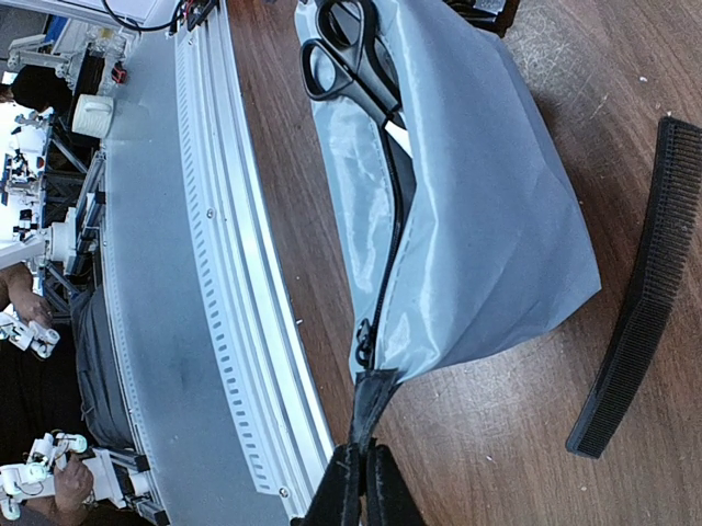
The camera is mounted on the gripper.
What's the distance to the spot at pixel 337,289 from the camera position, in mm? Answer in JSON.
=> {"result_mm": 255}
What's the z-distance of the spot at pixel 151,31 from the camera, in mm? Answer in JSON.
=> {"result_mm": 540}
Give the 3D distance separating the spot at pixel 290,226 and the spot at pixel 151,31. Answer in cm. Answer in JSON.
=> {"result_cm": 58.8}
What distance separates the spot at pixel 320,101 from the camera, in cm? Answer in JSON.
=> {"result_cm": 15.3}
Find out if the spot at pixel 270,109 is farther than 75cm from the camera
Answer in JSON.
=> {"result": false}
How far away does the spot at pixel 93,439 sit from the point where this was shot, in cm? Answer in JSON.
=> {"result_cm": 72.4}
